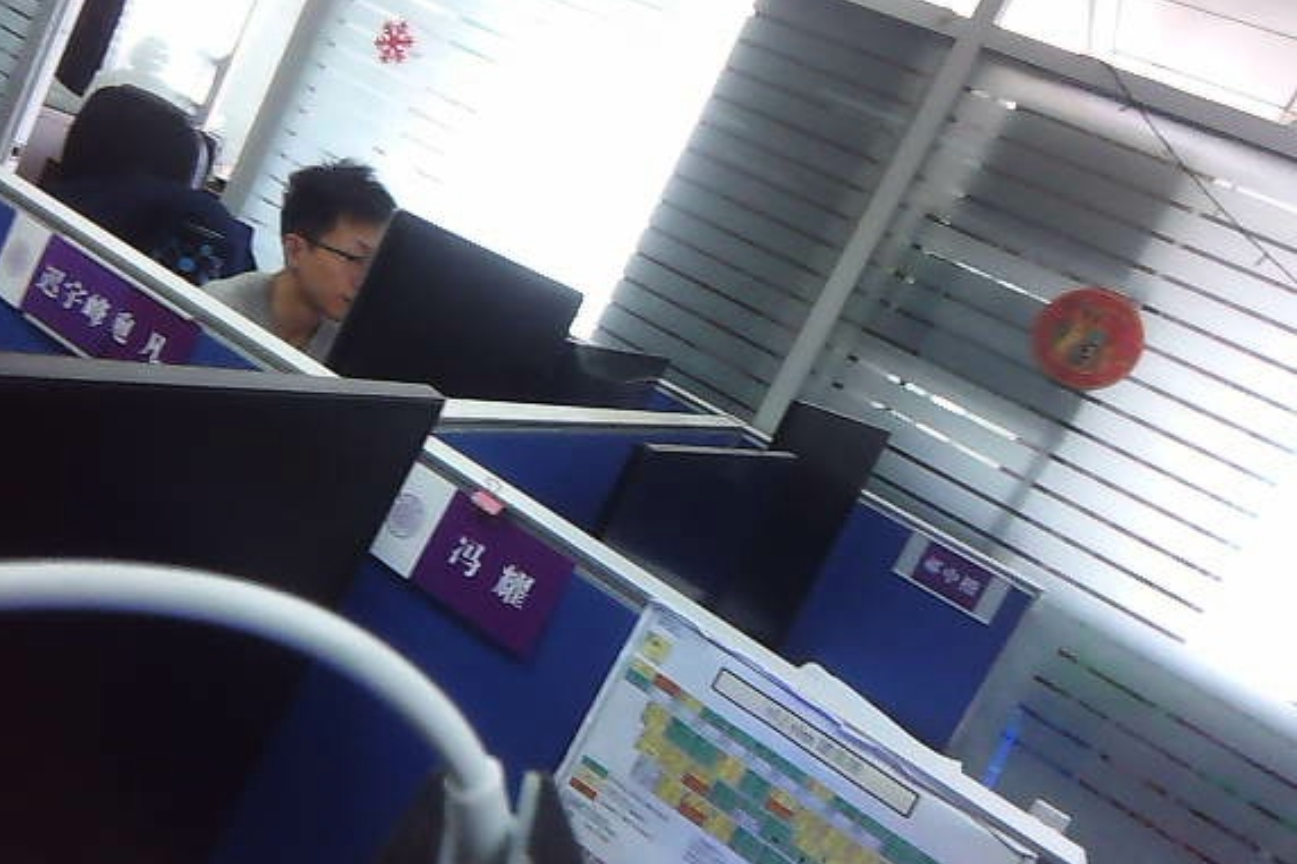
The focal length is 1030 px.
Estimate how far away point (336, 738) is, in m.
0.845
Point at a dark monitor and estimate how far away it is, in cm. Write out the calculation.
Pixel: (459, 318)
Edges: (360, 286), (549, 375)
Size in the image = √((549 - 360)² + (375 - 286)²) = 209 px
Real size ≈ 28.0 cm
Distance from the camera = focal length · real size / size in the image = 1030 · 28.0 / 209 = 138.0 cm
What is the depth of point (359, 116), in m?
2.316
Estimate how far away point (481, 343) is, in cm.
133.1
